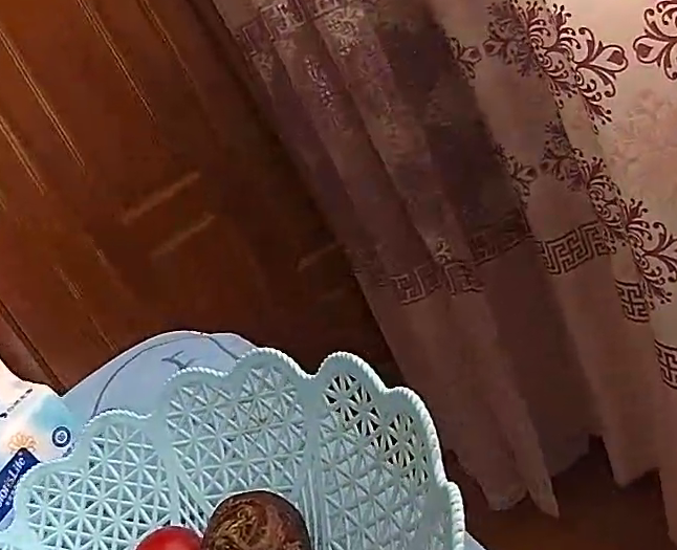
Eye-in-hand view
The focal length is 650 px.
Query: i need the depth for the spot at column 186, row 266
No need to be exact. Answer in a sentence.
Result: The spot at column 186, row 266 appears at a camera distance of 121 centimetres.
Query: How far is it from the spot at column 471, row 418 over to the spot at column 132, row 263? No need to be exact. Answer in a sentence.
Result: The spot at column 471, row 418 and the spot at column 132, row 263 are 69 centimetres apart.
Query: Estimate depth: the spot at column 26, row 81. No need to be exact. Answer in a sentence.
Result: The spot at column 26, row 81 lies at roughly 107 centimetres from the camera.
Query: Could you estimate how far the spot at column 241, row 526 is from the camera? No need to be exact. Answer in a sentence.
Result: The depth of the spot at column 241, row 526 is 20 centimetres.
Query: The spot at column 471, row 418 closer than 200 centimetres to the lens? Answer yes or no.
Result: Yes
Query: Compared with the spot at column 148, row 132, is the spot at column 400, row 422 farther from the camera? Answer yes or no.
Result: No
